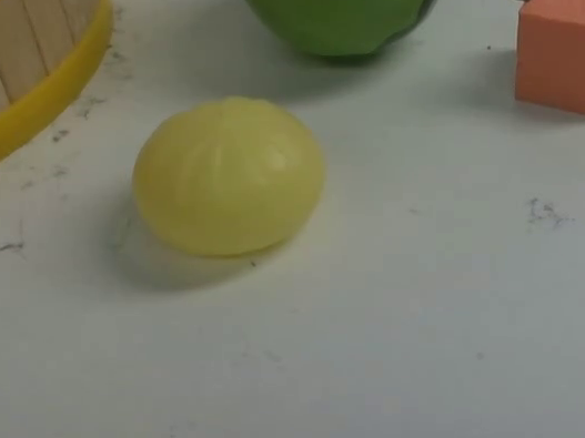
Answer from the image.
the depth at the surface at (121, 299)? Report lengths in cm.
30.7
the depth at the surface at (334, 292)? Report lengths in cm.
29.8
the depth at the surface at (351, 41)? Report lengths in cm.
35.8
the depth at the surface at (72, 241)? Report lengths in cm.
32.8
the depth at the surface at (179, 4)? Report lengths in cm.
42.1
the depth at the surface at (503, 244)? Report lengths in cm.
30.5
